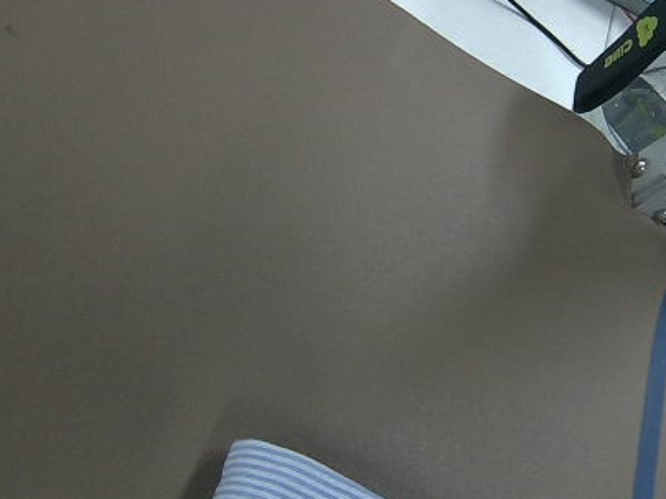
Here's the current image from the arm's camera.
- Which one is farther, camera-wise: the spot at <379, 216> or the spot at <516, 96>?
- the spot at <516, 96>
